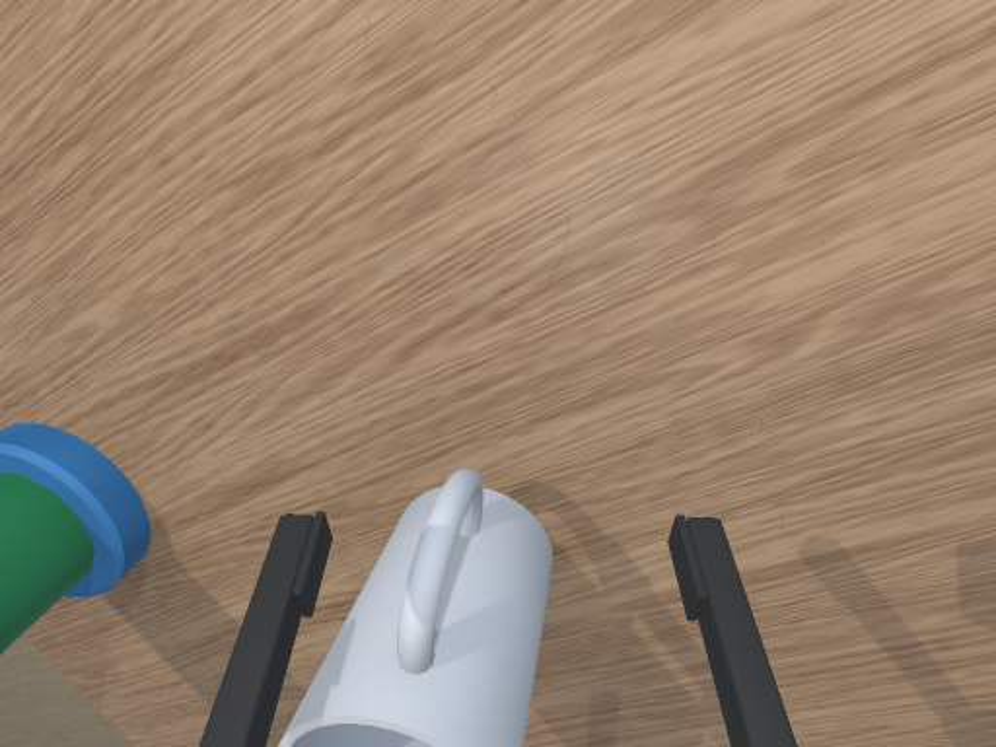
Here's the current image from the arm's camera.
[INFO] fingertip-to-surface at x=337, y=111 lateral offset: 5.2 centimetres left
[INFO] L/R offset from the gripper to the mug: 0.9 centimetres left
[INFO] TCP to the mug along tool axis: 0.6 centimetres
